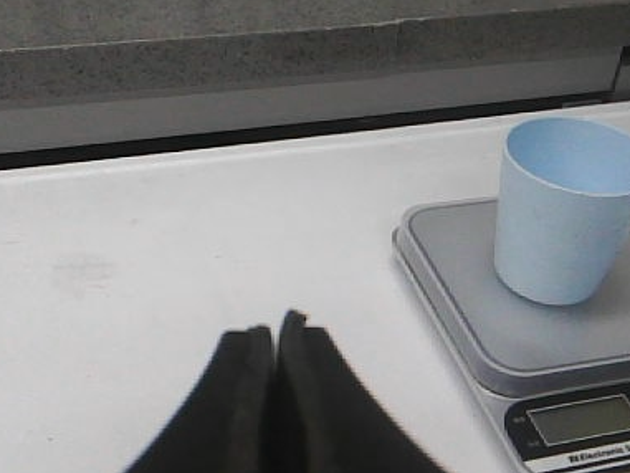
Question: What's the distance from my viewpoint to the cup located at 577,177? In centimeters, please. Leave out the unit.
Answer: 45.2

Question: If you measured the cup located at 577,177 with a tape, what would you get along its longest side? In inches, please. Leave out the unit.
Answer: 4.0

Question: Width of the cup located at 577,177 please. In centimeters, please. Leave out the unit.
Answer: 6.8

